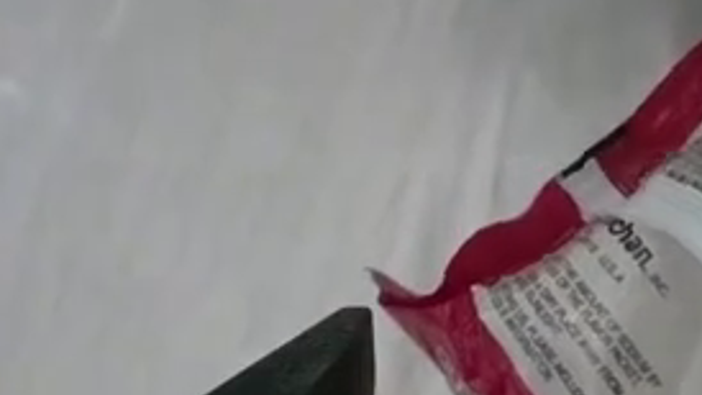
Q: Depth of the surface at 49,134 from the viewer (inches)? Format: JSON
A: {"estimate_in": 8.5}
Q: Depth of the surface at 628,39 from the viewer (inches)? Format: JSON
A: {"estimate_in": 6.8}
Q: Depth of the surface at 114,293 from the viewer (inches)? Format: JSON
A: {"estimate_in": 7.7}
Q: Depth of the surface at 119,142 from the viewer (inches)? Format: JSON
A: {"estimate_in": 8.2}
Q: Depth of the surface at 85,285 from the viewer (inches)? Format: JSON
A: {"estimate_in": 7.8}
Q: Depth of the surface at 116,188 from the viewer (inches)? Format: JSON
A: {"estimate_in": 8.0}
